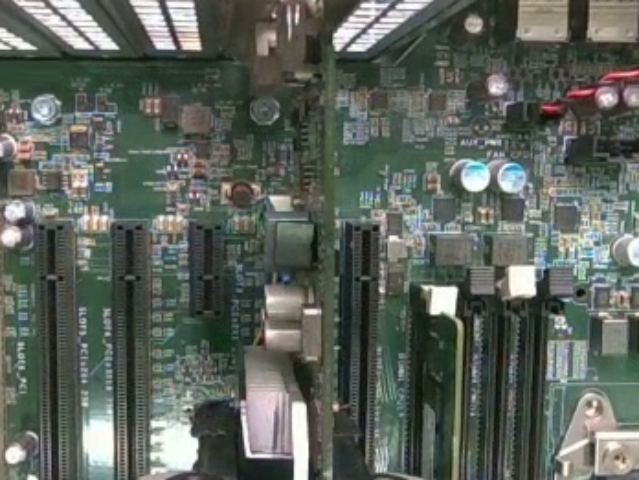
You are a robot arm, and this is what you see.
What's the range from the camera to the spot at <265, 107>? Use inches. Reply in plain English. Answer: From the viewpoint of this photo, the spot at <265, 107> is 8 in away.
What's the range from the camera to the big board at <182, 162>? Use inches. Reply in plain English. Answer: From the viewpoint of this photo, the big board at <182, 162> is 8 in away.
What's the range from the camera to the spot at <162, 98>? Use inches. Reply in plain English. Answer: From the viewpoint of this photo, the spot at <162, 98> is 7 in away.
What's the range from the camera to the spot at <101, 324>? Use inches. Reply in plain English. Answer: From the viewpoint of this photo, the spot at <101, 324> is 8 in away.
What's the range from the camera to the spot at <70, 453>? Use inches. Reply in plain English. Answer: From the viewpoint of this photo, the spot at <70, 453> is 8 in away.
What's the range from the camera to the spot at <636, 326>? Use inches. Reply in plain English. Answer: From the viewpoint of this photo, the spot at <636, 326> is 8 in away.
